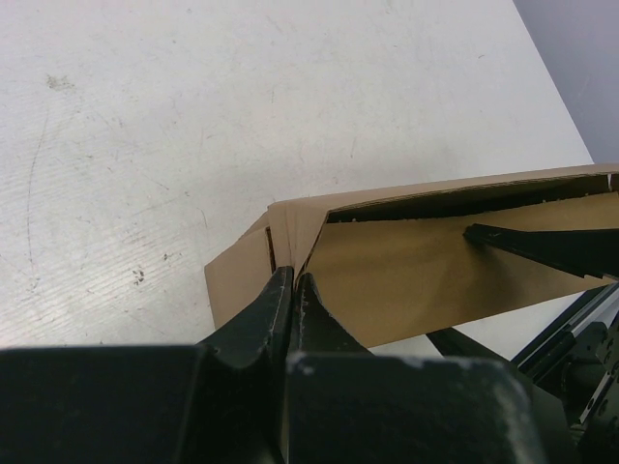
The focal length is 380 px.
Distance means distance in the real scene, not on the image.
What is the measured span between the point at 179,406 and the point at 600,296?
25.08 inches

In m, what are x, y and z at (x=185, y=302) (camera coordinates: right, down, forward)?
(-0.101, 0.055, 0.315)

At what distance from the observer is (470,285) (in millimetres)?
200

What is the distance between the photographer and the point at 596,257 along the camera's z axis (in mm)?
155

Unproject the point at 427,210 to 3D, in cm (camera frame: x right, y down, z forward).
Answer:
(6.6, -1.4, 20.9)

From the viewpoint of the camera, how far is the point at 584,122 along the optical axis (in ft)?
2.013

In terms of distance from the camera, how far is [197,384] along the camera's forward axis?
0.120ft

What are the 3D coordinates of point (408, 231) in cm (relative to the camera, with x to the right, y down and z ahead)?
(5.2, -0.2, 19.5)

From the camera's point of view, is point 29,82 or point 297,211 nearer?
point 297,211

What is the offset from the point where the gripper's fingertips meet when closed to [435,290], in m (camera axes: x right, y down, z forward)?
(0.070, 0.010, 0.042)

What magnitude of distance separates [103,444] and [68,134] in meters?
0.342

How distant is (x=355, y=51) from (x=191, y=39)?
0.597 feet

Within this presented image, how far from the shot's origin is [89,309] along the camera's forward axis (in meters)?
0.288

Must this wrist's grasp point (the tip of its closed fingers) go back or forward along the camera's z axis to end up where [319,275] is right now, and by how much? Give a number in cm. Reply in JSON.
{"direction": "forward", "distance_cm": 2.3}

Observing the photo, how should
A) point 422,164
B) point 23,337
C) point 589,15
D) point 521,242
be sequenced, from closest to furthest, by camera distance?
point 521,242, point 23,337, point 422,164, point 589,15

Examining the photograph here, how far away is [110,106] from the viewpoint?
1.050 feet

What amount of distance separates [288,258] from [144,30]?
0.304m

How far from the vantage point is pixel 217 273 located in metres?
0.283

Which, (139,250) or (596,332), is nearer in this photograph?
(139,250)

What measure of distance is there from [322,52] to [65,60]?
0.247 metres

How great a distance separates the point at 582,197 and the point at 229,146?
0.279 meters

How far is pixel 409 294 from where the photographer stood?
18.6 centimetres

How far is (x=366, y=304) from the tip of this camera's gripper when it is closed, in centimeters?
4.4

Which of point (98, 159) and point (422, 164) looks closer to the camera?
point (98, 159)

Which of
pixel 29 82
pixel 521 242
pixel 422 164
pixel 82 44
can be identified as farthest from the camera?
pixel 422 164

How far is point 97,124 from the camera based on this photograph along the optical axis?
31.4cm

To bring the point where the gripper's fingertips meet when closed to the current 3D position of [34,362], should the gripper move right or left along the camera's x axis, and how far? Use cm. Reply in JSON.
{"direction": "left", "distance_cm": 1.9}
